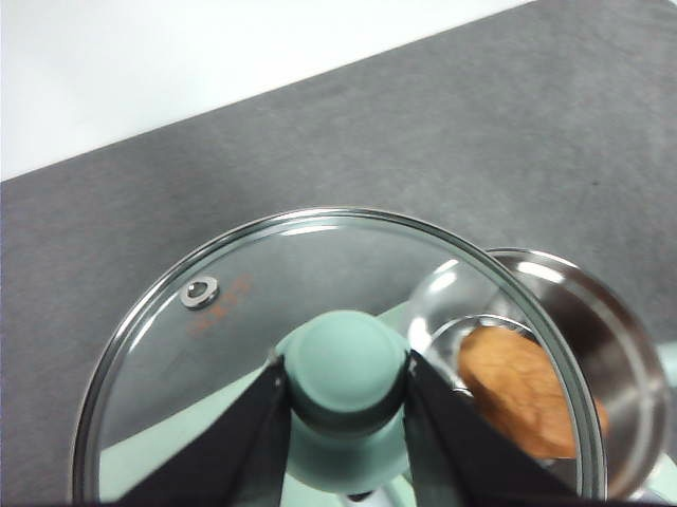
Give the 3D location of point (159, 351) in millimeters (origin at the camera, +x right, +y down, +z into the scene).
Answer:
(-63, 33, 162)

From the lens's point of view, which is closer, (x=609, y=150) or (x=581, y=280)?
(x=581, y=280)

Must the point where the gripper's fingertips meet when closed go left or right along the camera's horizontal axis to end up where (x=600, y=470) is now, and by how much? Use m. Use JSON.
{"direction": "right", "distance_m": 0.075}

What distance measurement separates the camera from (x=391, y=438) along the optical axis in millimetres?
118

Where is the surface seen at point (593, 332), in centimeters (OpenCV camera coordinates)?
(15.7, 5.0, 30.6)

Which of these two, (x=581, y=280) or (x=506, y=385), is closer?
(x=506, y=385)

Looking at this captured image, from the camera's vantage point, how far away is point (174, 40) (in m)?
0.446

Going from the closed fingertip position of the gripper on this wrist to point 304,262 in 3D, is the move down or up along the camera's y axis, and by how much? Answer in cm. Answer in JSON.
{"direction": "up", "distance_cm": 2.6}

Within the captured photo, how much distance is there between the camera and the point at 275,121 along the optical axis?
53.4 centimetres

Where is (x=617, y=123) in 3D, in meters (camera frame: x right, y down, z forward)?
(0.323, -0.157, 0.576)

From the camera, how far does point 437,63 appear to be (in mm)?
603

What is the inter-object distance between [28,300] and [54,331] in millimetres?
40

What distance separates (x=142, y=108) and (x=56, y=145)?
89 mm

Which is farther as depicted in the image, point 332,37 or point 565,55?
point 565,55

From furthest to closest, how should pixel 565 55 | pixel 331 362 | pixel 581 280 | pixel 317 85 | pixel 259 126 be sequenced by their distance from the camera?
pixel 565 55 → pixel 317 85 → pixel 259 126 → pixel 581 280 → pixel 331 362

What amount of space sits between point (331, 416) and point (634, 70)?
701 millimetres

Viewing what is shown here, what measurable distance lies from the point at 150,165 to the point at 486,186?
1.149 ft

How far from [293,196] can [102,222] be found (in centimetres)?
18.3

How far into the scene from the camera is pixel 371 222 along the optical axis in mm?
184

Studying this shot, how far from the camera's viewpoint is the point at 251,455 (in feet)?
0.269

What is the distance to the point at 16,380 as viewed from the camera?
38.2cm

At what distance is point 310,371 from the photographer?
0.109 m

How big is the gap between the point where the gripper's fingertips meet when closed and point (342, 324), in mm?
14

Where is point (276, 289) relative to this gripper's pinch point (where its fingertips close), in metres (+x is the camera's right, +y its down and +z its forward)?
(-0.027, -0.016, 0.057)

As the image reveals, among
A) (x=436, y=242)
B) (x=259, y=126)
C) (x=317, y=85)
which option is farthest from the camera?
(x=317, y=85)

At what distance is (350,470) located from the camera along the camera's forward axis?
0.375 feet

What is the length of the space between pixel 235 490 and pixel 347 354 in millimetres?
43
